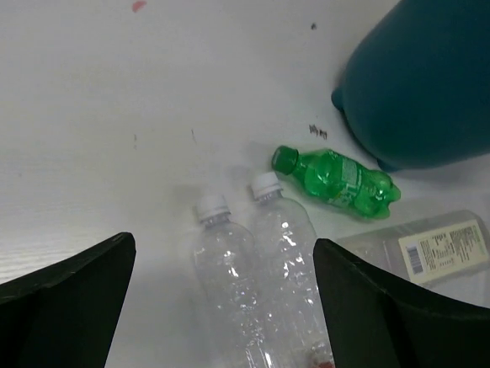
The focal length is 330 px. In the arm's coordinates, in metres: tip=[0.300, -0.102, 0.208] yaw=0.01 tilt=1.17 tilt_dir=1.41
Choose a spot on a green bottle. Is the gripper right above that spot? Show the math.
Green bottle: at (330, 176)
Where the gripper would land: (154, 268)
Gap right in the image ≈ 0.176 m
Gap up in the image ≈ 0.103 m
Image right, in the arm's axes = (cos(yaw), sin(yaw)) = (cos(0.01), sin(0.01)) = (1.000, 0.010)
Image up, in the arm's axes = (-sin(yaw), cos(yaw)) = (-0.010, 1.000)
Move = gap right × image right + gap up × image up = 0.176 × (1.000, 0.010) + 0.103 × (-0.010, 1.000) = (0.175, 0.105) m
Target = tip + move = (0.300, -0.102) + (0.175, 0.105) = (0.475, 0.003) m
Length of the move = √(0.175² + 0.105²) = 0.204 m
Lined up (within 0.02 m)? 0.204 ≥ 0.02, so no
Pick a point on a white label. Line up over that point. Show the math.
White label: at (442, 252)
Where the gripper would land: (154, 268)
Gap right in the image ≈ 0.303 m
Gap up in the image ≈ 0.023 m
Image right, in the arm's axes = (cos(yaw), sin(yaw)) = (cos(0.01), sin(0.01)) = (1.000, 0.010)
Image up, in the arm's axes = (-sin(yaw), cos(yaw)) = (-0.010, 1.000)
Move = gap right × image right + gap up × image up = 0.303 × (1.000, 0.010) + 0.023 × (-0.010, 1.000) = (0.303, 0.026) m
Target = tip + move = (0.300, -0.102) + (0.303, 0.026) = (0.603, -0.076) m
Length of the move = √(0.303² + 0.026²) = 0.304 m
Lined up before the move (within 0.02 m)? 0.304 ≥ 0.02, so no
